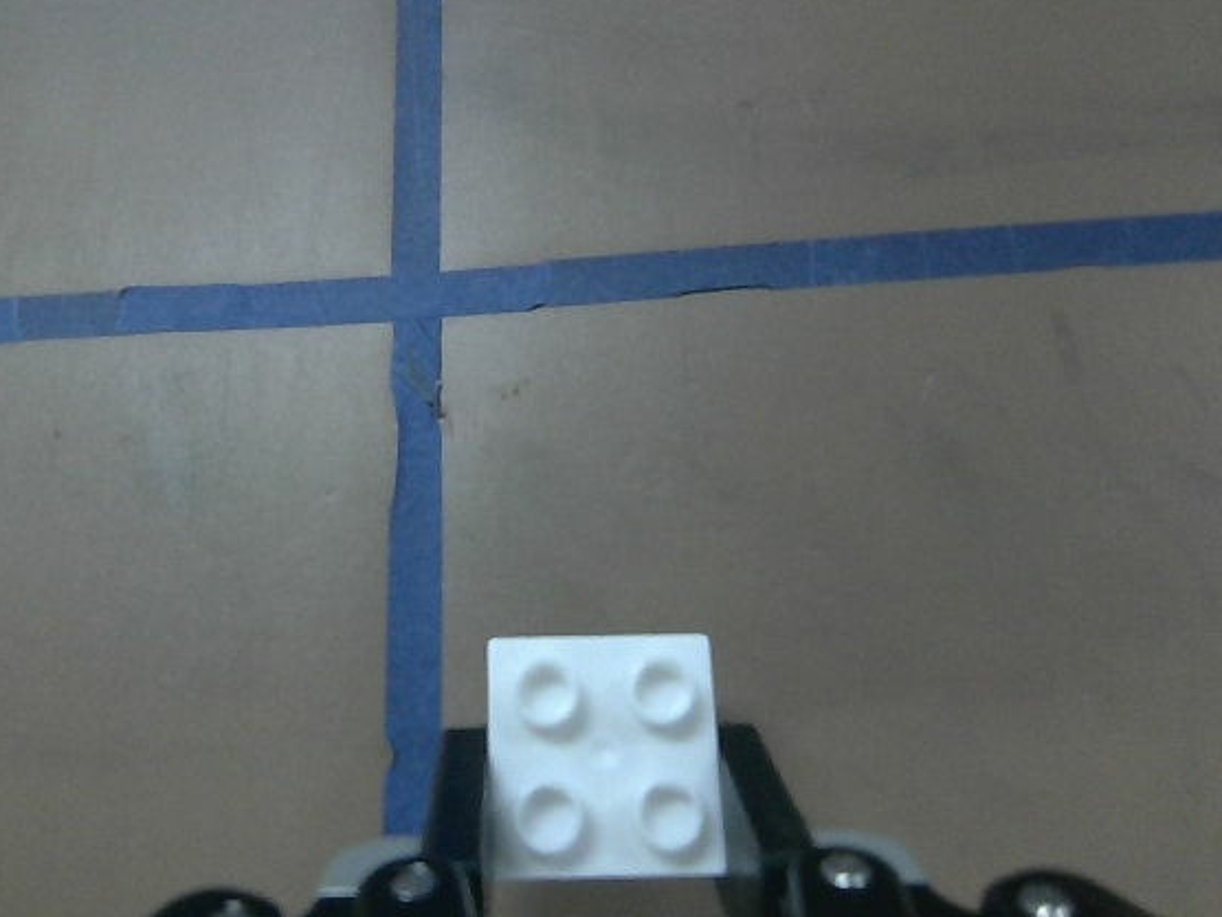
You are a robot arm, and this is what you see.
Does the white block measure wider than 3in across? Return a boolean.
False

